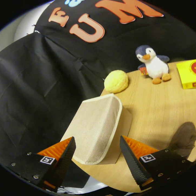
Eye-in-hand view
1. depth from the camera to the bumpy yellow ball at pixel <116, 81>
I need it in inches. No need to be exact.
21 inches
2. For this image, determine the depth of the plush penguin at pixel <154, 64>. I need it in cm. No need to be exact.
33 centimetres
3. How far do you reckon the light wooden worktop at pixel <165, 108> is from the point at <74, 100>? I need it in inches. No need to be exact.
37 inches
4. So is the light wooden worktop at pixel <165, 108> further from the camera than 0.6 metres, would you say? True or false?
false
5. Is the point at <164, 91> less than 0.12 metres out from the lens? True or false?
false
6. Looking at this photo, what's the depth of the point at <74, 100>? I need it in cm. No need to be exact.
103 centimetres
